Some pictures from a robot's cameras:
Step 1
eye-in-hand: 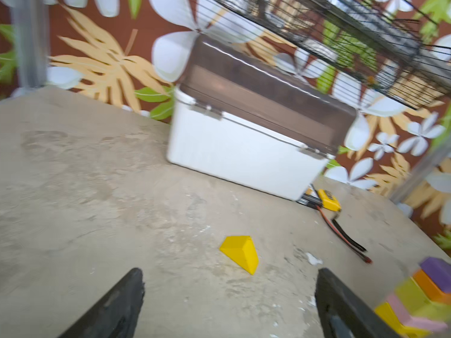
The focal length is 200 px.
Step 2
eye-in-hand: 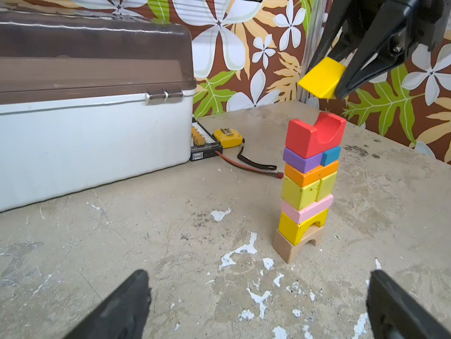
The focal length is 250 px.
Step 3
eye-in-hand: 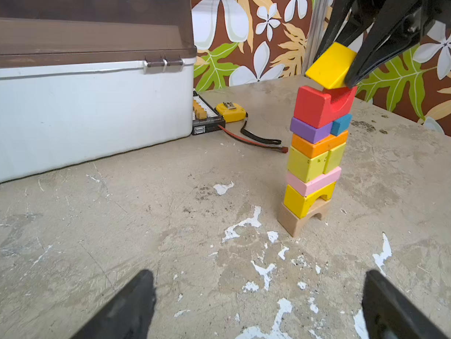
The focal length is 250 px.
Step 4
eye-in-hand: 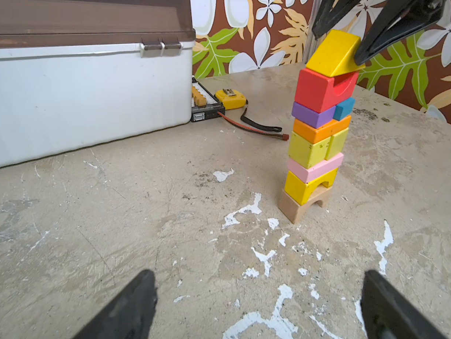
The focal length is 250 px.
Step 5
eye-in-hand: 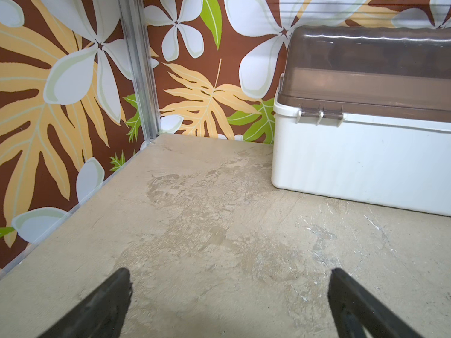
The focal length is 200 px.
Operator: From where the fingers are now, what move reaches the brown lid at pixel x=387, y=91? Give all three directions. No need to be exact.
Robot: right: 190 mm, up: 55 mm and forward: 186 mm
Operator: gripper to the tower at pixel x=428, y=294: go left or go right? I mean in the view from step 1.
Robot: right
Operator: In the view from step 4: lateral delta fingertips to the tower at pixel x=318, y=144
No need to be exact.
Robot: right: 61 mm
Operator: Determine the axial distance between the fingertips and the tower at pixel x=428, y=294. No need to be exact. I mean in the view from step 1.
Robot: 75 mm
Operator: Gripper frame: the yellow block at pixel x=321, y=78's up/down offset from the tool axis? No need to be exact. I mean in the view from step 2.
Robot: up: 36 mm
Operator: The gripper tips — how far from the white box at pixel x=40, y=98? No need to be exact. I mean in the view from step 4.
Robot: 332 mm
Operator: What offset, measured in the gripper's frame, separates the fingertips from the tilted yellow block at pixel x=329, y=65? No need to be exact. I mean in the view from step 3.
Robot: right: 66 mm, up: 48 mm and forward: 164 mm
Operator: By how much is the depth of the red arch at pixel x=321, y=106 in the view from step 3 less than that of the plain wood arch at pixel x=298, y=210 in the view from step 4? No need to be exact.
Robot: 61 mm
